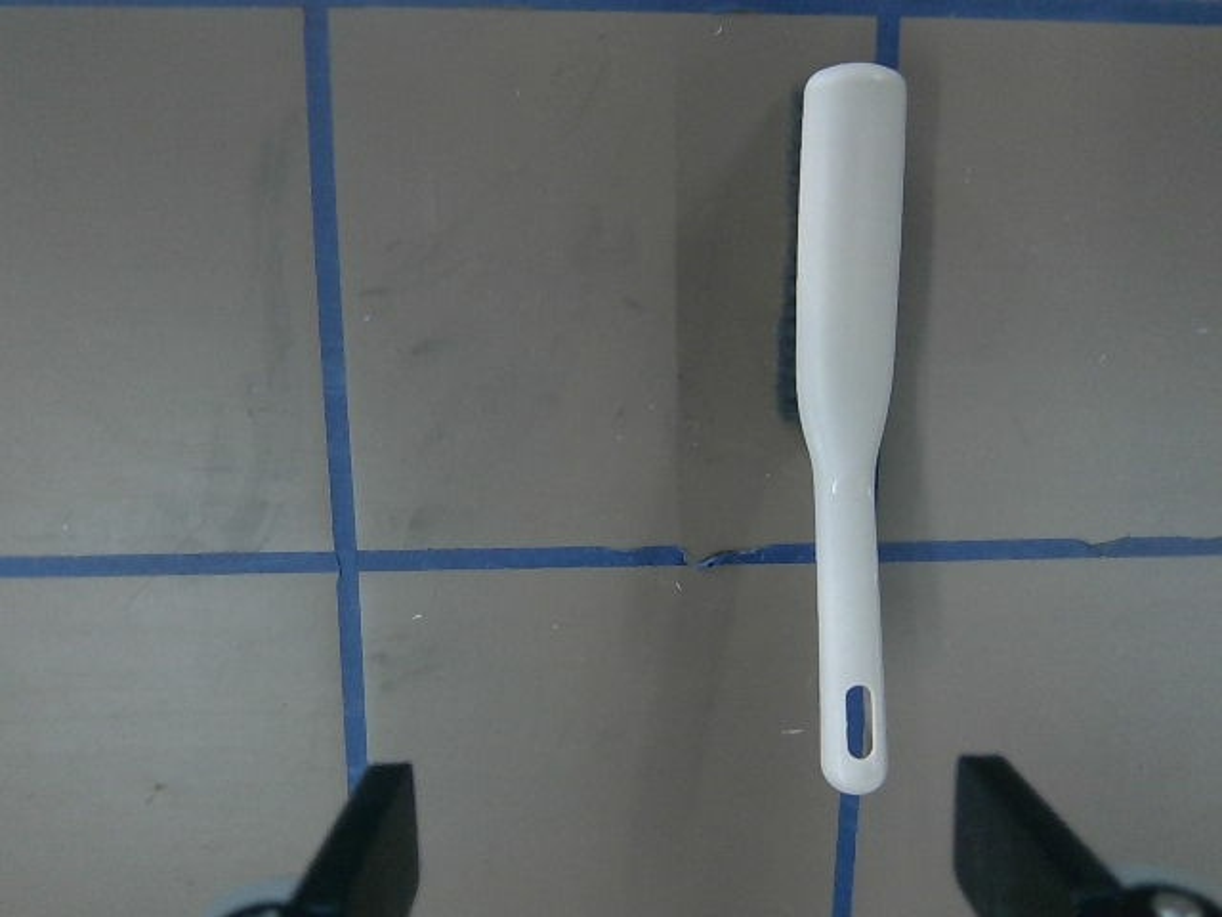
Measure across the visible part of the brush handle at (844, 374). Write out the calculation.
Actual size ≈ 26.9 cm
Endpoints: (833, 783), (854, 63)
Apparent size = sqrt((854 - 833)^2 + (783 - 63)^2) = 720 px
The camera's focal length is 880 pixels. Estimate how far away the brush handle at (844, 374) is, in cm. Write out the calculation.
Depth = focal length * actual size / apparent size = 880 * 26.9 / 720 = 32.9 cm
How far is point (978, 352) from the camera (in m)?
0.40
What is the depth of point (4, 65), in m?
0.35
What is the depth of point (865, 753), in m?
0.34
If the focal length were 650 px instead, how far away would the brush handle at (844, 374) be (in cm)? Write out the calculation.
Depth = focal length * actual size / apparent size = 650 * 26.9 / 720 = 24.3 cm
